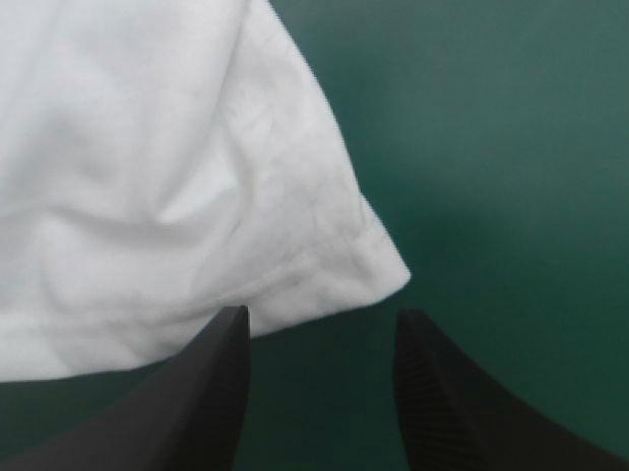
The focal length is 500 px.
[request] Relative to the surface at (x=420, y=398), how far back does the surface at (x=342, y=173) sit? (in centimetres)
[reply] 4.2
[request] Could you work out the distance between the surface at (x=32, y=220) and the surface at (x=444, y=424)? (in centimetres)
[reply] 12.3
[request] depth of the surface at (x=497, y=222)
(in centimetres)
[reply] 14.9
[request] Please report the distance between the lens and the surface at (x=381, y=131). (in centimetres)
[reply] 14.2
